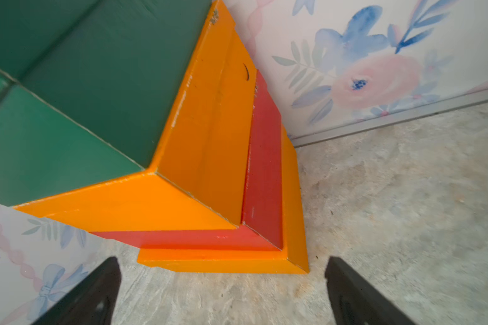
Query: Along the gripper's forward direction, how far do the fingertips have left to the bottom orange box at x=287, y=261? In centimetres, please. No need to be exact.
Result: 14 centimetres
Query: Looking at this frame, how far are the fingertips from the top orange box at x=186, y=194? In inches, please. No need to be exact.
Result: 3 inches
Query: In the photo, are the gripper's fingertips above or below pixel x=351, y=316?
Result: Above
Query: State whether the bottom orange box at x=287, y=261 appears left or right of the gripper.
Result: Right
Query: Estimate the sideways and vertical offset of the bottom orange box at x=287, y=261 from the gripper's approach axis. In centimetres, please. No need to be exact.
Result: 8 centimetres right and 19 centimetres down
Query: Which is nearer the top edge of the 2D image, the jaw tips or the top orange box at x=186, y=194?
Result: The top orange box at x=186, y=194
